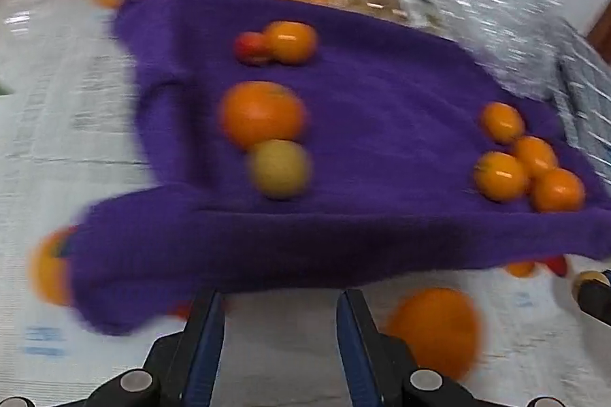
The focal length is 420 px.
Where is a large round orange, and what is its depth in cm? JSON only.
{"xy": [258, 111], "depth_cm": 20.1}
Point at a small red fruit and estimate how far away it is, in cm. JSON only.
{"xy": [250, 47], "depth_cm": 26.5}
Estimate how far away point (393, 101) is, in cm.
30.0
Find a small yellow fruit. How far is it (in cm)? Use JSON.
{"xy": [280, 169], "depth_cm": 18.7}
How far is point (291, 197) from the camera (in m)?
0.195
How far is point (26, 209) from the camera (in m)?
0.160
